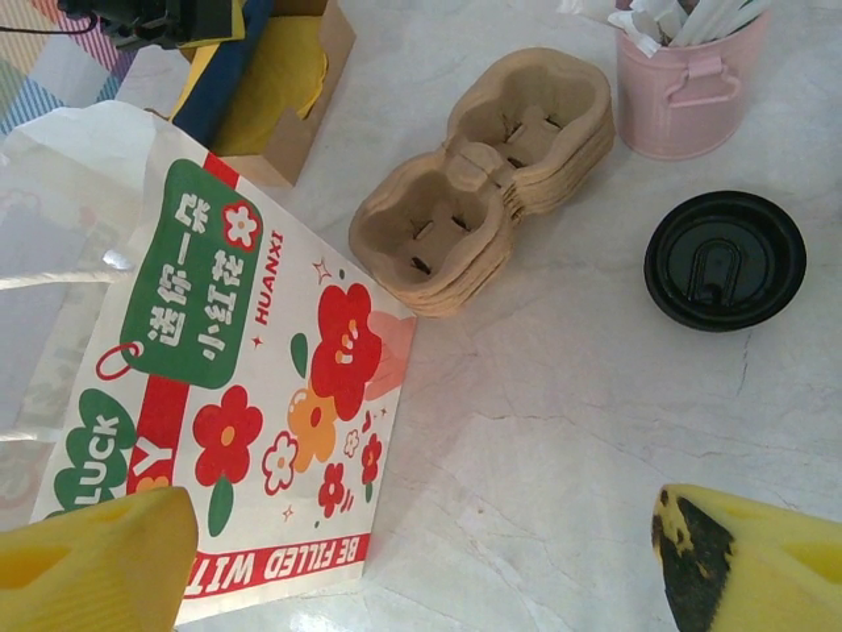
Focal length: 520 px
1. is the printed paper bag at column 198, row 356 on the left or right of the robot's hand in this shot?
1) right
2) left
2) left
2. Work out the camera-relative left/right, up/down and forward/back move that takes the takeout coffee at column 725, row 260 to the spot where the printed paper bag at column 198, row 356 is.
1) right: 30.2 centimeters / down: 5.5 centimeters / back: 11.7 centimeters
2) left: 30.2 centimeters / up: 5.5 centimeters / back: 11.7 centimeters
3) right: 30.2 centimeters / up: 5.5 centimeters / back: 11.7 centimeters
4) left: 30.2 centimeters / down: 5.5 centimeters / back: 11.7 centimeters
4) left: 30.2 centimeters / down: 5.5 centimeters / back: 11.7 centimeters
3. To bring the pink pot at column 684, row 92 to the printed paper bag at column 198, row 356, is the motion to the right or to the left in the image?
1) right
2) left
2) left
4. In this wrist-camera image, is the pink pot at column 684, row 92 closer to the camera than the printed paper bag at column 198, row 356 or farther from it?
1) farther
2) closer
1) farther
